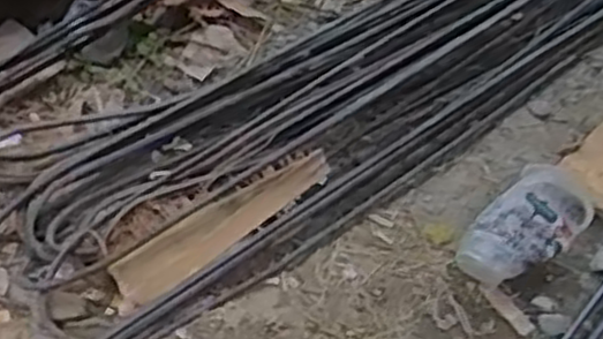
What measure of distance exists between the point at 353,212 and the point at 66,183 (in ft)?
1.093

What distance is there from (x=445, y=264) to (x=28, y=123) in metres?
0.519

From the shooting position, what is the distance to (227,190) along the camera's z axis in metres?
0.991

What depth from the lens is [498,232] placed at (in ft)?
3.278

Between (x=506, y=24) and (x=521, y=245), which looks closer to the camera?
(x=521, y=245)

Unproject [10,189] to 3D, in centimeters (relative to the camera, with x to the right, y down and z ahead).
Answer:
(-32.9, 2.3, 100.8)

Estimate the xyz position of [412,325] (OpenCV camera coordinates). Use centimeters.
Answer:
(11.7, 16.5, 94.5)

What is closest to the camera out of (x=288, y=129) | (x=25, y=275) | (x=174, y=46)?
(x=25, y=275)

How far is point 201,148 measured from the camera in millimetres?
1081

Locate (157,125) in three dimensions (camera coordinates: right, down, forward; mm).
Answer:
(-177, -55, 1104)

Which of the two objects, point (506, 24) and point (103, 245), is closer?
point (103, 245)

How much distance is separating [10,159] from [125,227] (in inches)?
8.11

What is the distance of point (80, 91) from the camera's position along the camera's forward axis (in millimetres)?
1137

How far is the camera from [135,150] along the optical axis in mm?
1070

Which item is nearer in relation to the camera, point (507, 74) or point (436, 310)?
point (436, 310)

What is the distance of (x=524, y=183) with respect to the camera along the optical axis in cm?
103.9

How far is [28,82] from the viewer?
112.2cm

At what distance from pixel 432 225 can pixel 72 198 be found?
1.366ft

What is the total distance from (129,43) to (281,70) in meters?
0.217

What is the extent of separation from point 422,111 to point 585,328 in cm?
36.4

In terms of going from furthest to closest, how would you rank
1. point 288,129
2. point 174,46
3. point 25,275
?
point 174,46
point 288,129
point 25,275

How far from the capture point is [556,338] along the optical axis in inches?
37.55

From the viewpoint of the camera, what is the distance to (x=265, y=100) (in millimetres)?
1148
